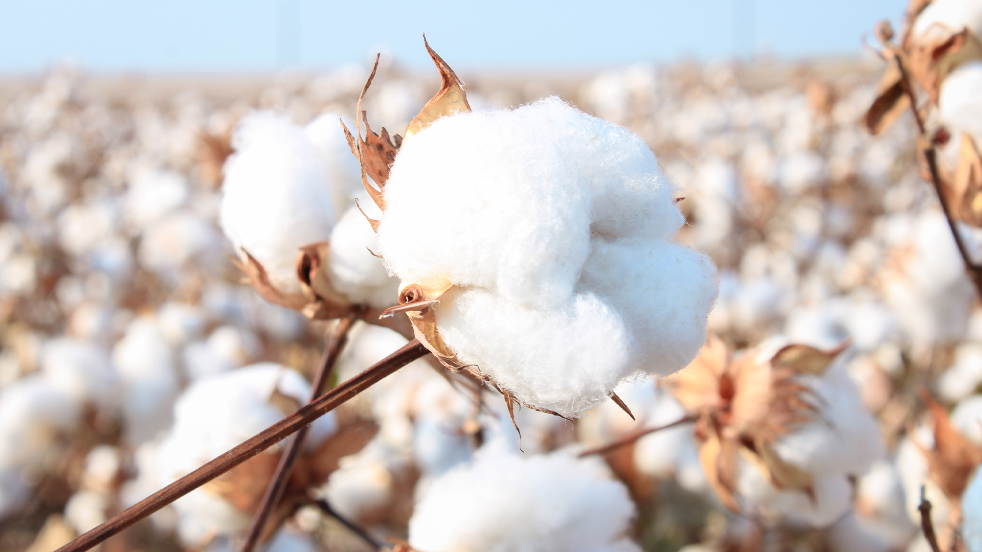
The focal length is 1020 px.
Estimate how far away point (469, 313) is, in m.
0.20
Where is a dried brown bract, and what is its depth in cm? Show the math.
Location: (749, 412)
Edge pixels: (729, 508), (758, 352)
Size in the image = √((758 − 729)² + (508 − 352)²) = 159 px
Real size ≈ 5.5 cm
Distance from the camera = focal length × real size / size in the image = 1020 × 5.5 / 159 = 35.3 cm
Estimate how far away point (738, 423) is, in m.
0.35
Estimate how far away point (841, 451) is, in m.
0.35
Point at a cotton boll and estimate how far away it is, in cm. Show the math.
Location: (541, 347)
Edge pixels: (437, 321), (639, 366)
Size in the image = √((639 − 437)² + (366 − 321)²) = 207 px
Real size ≈ 4.1 cm
Distance from the camera = focal length × real size / size in the image = 1020 × 4.1 / 207 = 20.2 cm
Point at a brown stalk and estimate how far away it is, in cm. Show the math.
Location: (632, 437)
Edge pixels: (579, 456), (691, 416)
Size in the image = √((691 − 579)² + (456 − 416)²) = 119 px
Real size ≈ 3.9 cm
Distance from the camera = focal length × real size / size in the image = 1020 × 3.9 / 119 = 33.4 cm
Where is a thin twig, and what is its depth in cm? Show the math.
Location: (300, 436)
Edge pixels: (247, 550), (354, 313)
Size in the image = √((354 − 247)² + (550 − 313)²) = 260 px
Real size ≈ 7.4 cm
Distance from the camera = focal length × real size / size in the image = 1020 × 7.4 / 260 = 29.0 cm
